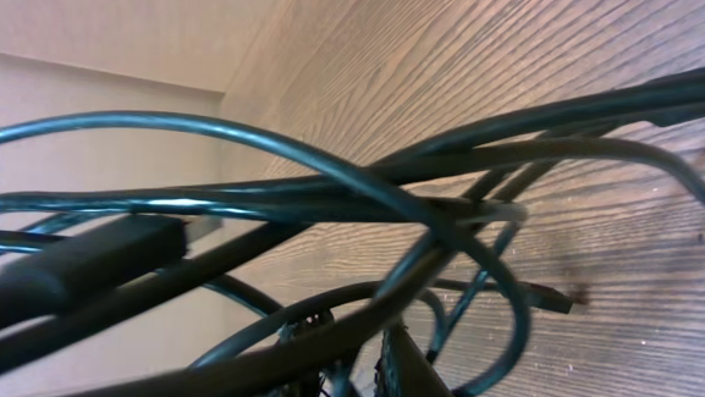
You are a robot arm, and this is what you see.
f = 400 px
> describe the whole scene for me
Several glossy black cables loop and cross over each other close to the camera, with a dark blocky piece among them at the left. Behind them is a brown surface with streaky wood grain and some small specks on it. Plain beige surfaces fill the left side of the background.
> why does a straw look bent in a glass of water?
Light refracts as it passes between water and air, so the underwater part appears shifted.
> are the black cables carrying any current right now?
Can't tell from a photo whether they're live.
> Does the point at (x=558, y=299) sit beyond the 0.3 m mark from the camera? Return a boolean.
false
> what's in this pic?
A close-up of tangled black cables in front of a wood-grain surface, with plain pale surfaces on the left.
